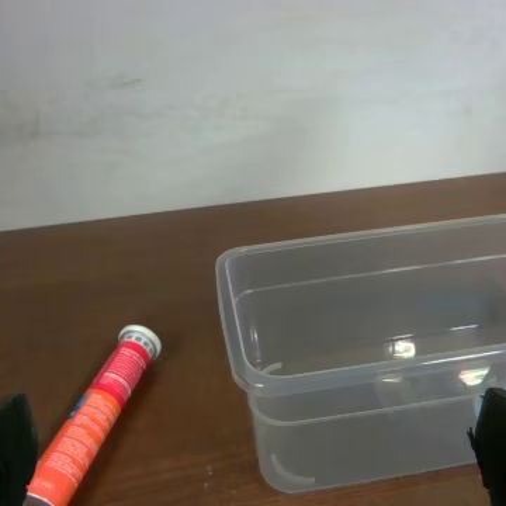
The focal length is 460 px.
- From fingertips to the container at (385, 321), what's the distance? Reply in plain English.
- The distance from the fingertips to the container at (385, 321) is 28.4 centimeters.
- Determine the displacement, expressed in the gripper frame, that brings the fingertips to the orange tube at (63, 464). Reply in plain English.
- To bring the fingertips to the orange tube, the gripper must move 11.2 centimeters to the left, 15.0 centimeters down and 10.9 centimeters forward.
